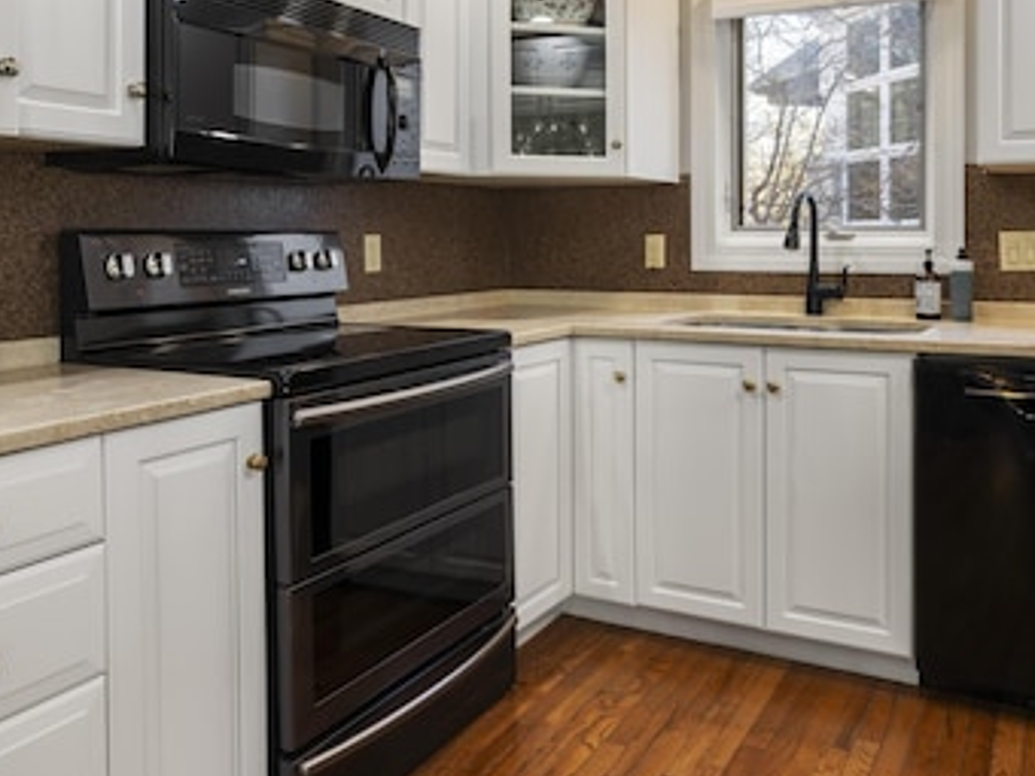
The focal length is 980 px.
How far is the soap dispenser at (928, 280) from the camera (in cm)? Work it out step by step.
Endpoints: (928, 248), (928, 320)
Real size ≈ 21.4 cm
Size in pixels = 320 − 248 = 72 px
Distance from the camera = focal length × real size ÷ size in pixels = 980 × 21.4 ÷ 72 = 291.3 cm
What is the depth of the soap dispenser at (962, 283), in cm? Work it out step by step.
Endpoints: (962, 245), (959, 321)
Real size ≈ 22.5 cm
Size in pixels = √((962 − 959)² + (321 − 245)²) = 76 px
Distance from the camera = focal length × real size ÷ size in pixels = 980 × 22.5 ÷ 76 = 290.1 cm
